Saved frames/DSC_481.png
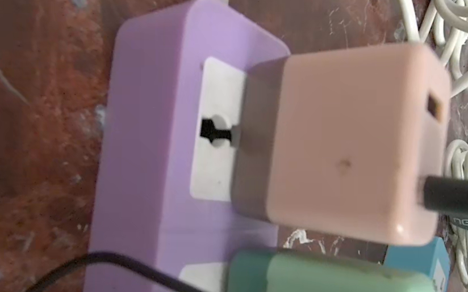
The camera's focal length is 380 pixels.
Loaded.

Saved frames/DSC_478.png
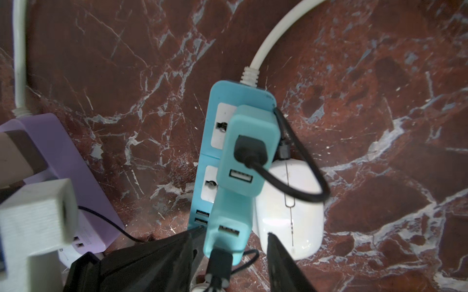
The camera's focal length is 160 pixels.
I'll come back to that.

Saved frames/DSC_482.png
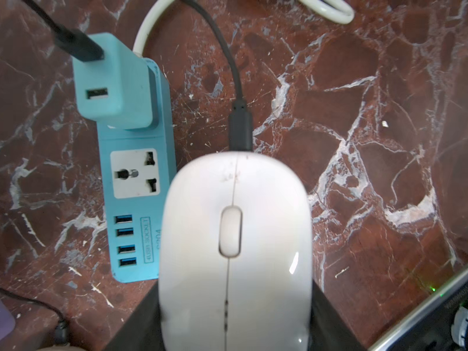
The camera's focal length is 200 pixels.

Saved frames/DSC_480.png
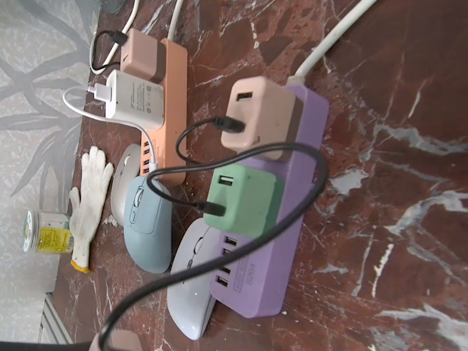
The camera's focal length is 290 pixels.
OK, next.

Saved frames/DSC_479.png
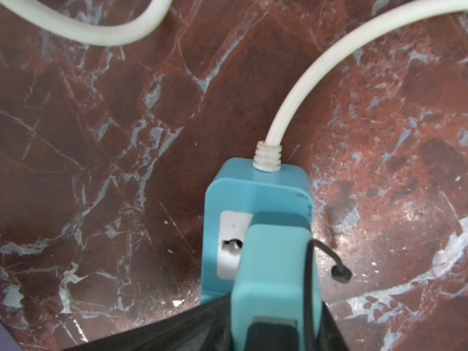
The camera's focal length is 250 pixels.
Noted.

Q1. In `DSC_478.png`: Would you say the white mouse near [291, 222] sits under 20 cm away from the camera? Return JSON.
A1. {"answer": true}

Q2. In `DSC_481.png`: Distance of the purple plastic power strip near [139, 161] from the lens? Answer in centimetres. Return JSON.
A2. {"answer_cm": 9.4}

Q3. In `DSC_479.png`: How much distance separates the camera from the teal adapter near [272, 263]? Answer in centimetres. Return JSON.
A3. {"answer_cm": 8.6}

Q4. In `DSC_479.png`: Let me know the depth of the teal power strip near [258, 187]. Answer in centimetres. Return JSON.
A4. {"answer_cm": 11.0}

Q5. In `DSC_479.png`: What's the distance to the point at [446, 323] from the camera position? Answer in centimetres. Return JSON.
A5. {"answer_cm": 14.3}

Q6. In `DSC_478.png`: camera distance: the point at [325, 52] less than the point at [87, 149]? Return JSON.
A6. {"answer": true}

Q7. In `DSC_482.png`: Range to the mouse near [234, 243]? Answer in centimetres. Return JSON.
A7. {"answer_cm": 6.8}

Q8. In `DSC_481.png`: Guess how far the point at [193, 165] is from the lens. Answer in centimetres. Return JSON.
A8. {"answer_cm": 9.3}

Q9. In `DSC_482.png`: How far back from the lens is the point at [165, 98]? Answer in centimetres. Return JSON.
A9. {"answer_cm": 16.1}

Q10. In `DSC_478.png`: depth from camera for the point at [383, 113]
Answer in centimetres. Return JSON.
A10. {"answer_cm": 13.4}

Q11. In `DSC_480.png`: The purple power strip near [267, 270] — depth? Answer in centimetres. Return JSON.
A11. {"answer_cm": 21.2}

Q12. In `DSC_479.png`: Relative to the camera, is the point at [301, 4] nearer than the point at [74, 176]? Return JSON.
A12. {"answer": true}

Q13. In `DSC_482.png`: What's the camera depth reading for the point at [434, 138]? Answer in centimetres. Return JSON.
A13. {"answer_cm": 21.2}

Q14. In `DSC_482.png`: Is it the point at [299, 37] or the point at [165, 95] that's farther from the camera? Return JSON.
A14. {"answer": "point at [299, 37]"}

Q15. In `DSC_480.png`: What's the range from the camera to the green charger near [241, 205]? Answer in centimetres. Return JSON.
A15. {"answer_cm": 18.2}

